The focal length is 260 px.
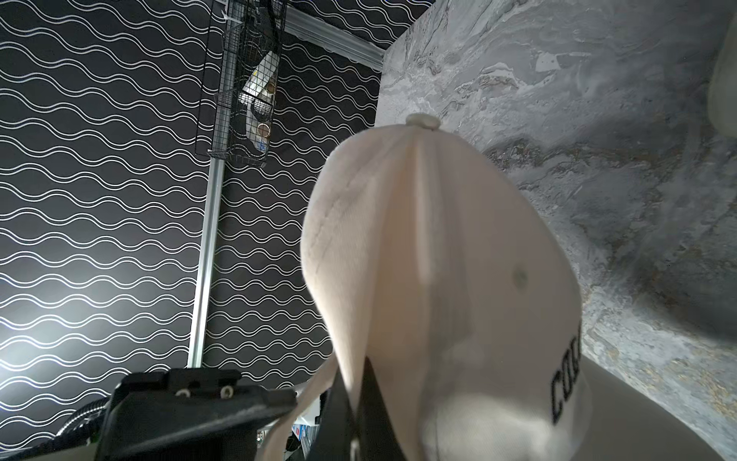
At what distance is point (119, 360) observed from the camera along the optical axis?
0.60 m

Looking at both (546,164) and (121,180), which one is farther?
(121,180)

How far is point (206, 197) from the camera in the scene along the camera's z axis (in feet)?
2.04

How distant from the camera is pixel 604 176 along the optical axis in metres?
0.25

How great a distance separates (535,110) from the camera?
319 mm

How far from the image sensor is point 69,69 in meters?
0.52

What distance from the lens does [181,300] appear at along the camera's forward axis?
63.7 cm

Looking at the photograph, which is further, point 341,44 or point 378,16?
point 341,44

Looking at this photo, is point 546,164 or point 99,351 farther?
point 99,351

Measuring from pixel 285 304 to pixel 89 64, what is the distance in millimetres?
663

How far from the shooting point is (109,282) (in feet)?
1.91

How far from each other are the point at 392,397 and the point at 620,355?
0.863 ft

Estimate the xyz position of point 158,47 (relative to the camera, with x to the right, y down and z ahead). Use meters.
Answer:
(-0.444, -0.370, 0.574)

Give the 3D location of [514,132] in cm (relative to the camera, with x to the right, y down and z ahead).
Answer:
(20.9, -11.5, 34.1)

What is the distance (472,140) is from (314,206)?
1.229ft

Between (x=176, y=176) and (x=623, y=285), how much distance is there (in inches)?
30.77

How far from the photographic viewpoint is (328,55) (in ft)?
2.41
